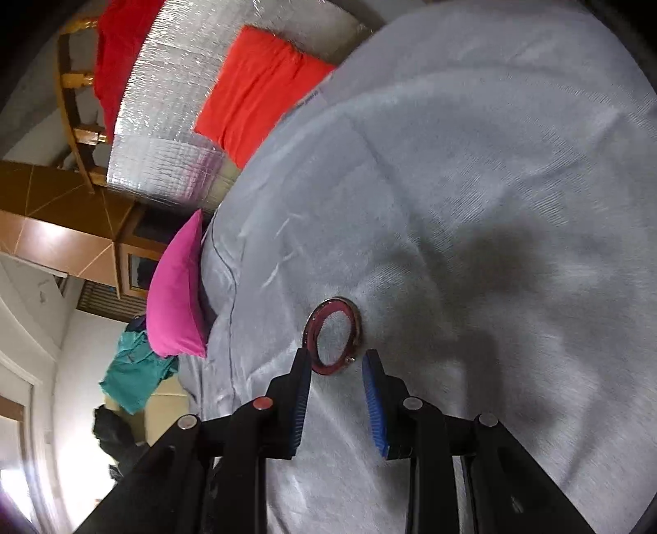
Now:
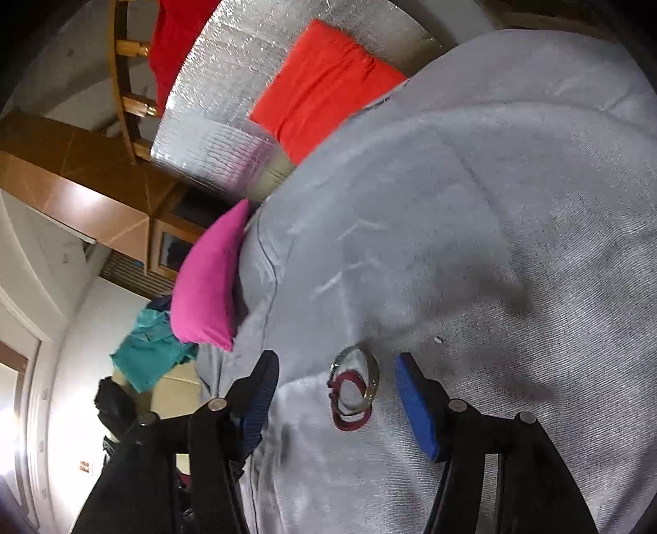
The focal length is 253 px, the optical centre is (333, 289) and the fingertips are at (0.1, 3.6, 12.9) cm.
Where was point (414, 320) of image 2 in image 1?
[332, 297]
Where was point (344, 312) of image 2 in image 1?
[282, 301]
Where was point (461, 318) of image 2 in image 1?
[368, 288]
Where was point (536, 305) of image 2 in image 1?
[434, 264]
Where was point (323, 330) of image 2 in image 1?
[269, 320]
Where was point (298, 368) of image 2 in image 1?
[255, 359]
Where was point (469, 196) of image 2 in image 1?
[372, 173]
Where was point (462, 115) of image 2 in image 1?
[367, 99]
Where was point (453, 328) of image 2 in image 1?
[362, 298]
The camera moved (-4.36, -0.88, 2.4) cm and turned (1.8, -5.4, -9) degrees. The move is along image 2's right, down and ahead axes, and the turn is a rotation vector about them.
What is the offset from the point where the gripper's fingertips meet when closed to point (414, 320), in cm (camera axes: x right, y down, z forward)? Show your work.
In image 1: (332, 297)
Lens distortion: small
With the camera's turn undone = (332, 297) rotated by (-1.8, 5.4, 9) degrees = (354, 307)
Shift in x = 354 - 414 = -60 px
Pixels from centre = 354 - 333 = 21 px
Depth = (focal length * move right - pixels from centre * move ahead) / shift = (253 * (-4.36) - 21 * 2.4) / (-60) = (-1103.08 - 50.4) / (-60) = -1153.48 / (-60) = 19.2 cm
Right of the camera ≈ 6.4 cm
Down from the camera ≈ 2.4 cm
Offset = (right, down, depth) - fingertips = (6.4, 2.4, 19.2) - (0.1, 3.6, 12.9) = (6.3, -1.2, 6.3) cm
Between the fingers? no
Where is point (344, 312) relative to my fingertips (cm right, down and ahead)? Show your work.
In image 1: (282, 301)
Lens distortion: small
With the camera's turn undone = (282, 301) rotated by (-1.8, 5.4, 9) degrees = (304, 303)
Shift in x = 304 - 344 = -40 px
Pixels from centre = 304 - 333 = -29 px
Depth = (focal length * move right - pixels from centre * move ahead) / shift = (253 * (-4.36) - (-29) * 2.4) / (-40) = (-1103.08 - (-69.6)) / (-40) = -1033.48 / (-40) = 25.8 cm
Right of the camera = (x - centre x) * depth / focal length = (344 - 333) * 25.8 / 253 = 1.1 cm
Down from the camera = (y - centre y) * depth / focal length = (312 - 289) * 25.8 / 253 = 2.3 cm
Offset = (right, down, depth) - fingertips = (1.1, 2.3, 25.8) - (0.1, 3.6, 12.9) = (1.0, -1.3, 12.9) cm
Between the fingers? no
